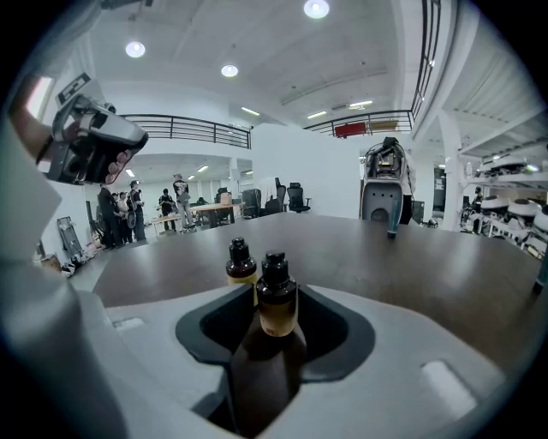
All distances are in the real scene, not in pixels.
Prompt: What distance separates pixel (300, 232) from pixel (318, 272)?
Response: 0.20 m

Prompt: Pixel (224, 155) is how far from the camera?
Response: 4.20 m

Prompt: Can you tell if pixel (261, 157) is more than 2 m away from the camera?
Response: yes

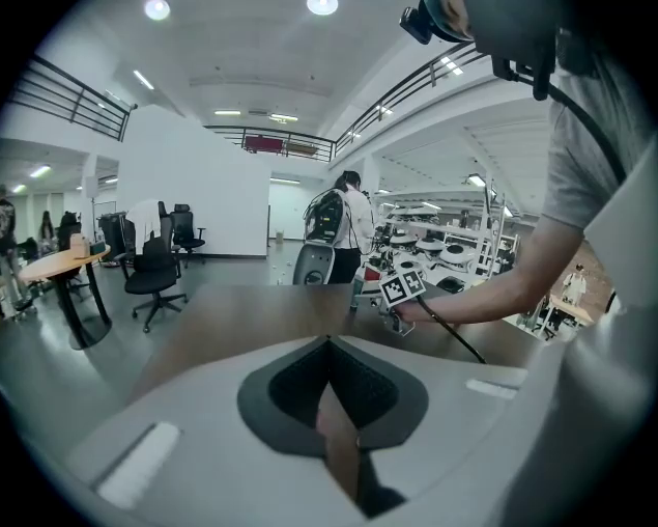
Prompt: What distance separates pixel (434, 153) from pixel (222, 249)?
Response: 4.68 m

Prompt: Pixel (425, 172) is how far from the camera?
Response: 3.24 m

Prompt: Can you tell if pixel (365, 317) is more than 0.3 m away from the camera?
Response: yes

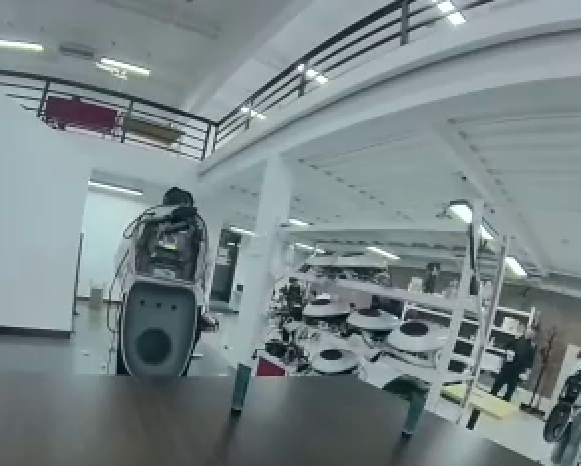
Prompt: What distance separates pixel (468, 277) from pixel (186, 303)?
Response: 1.41 m

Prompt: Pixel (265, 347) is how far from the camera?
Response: 2.85 m

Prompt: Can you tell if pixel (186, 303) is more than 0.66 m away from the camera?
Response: yes

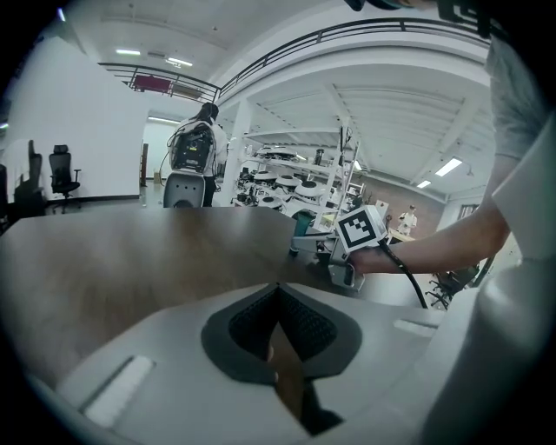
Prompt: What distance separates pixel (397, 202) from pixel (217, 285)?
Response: 6.14 m

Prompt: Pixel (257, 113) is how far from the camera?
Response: 2.97 m

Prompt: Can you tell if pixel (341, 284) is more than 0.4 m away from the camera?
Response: no

